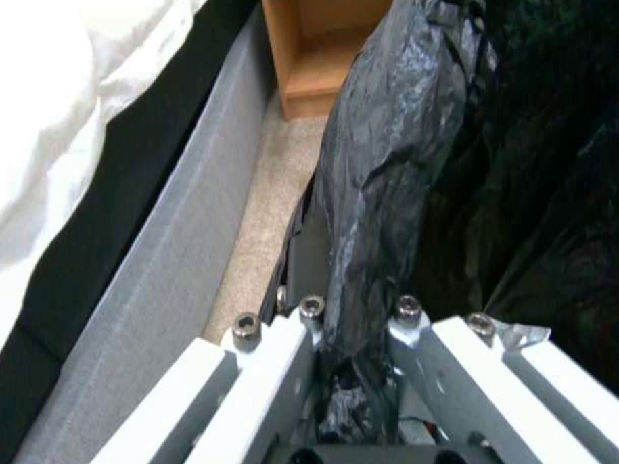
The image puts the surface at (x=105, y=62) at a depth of 36.8 centimeters.
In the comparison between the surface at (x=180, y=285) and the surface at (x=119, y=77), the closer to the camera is the surface at (x=119, y=77).
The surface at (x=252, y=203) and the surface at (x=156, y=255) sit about 31.9 centimeters from each other.
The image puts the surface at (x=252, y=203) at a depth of 79.9 centimeters.
